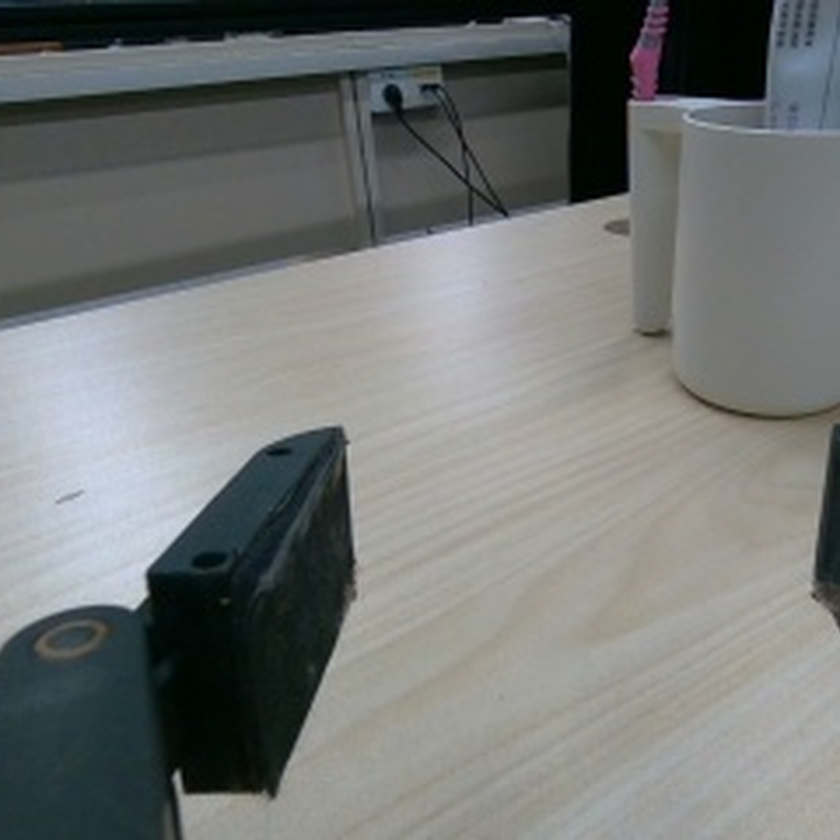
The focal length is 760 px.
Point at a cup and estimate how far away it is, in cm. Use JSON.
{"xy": [789, 194], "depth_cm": 23.0}
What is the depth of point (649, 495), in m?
0.23
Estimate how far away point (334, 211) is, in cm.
171.5
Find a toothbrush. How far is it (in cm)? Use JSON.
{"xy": [645, 82], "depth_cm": 29.6}
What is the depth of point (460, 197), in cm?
185.0
